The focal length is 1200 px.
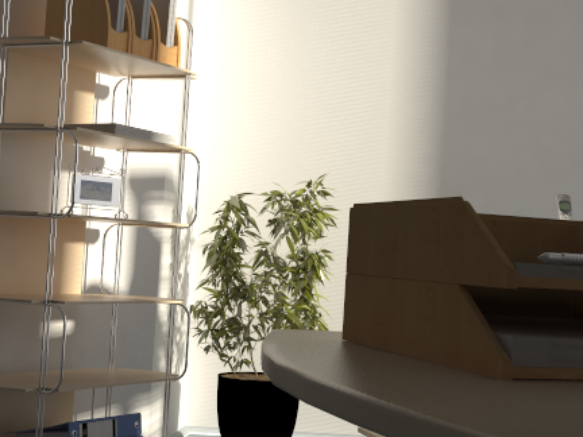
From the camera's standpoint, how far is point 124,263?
436cm

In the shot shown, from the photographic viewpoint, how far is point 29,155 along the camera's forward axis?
3944 mm

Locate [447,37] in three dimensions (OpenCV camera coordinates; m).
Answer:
(0.69, -0.81, 5.27)

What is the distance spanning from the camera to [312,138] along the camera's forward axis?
5303 mm

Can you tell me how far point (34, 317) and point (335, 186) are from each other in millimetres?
1709

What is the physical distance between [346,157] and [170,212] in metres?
0.95

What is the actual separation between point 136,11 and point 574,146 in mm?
2224

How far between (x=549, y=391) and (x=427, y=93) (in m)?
4.67

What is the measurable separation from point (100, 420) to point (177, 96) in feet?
4.81

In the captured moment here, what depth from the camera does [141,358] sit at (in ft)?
14.6

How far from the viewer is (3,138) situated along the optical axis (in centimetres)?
385

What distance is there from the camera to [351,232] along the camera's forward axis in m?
1.01

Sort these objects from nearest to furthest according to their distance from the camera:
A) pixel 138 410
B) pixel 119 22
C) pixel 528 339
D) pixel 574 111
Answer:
pixel 528 339
pixel 119 22
pixel 138 410
pixel 574 111

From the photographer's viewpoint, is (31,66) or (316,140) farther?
(316,140)

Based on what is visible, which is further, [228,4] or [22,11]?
[228,4]

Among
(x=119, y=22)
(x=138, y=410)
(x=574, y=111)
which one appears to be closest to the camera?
(x=119, y=22)

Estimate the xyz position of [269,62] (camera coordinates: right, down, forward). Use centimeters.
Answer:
(-9, -69, 533)

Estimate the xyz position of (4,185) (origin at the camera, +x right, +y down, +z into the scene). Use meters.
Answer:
(-0.88, -0.10, 3.86)

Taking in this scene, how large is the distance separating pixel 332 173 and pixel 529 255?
4.23m

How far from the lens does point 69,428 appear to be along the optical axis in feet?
11.8

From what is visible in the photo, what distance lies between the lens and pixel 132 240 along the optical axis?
4.40 metres

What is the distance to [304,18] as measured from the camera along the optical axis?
532 centimetres

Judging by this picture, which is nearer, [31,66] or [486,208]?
[31,66]
